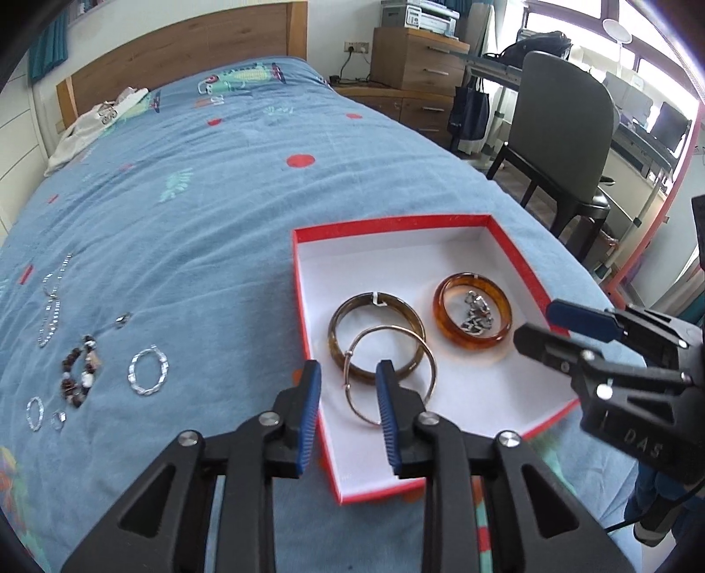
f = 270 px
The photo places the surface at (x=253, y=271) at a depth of 23.5 cm.
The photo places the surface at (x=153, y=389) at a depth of 15.8 cm.
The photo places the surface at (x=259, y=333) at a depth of 19.7 cm.
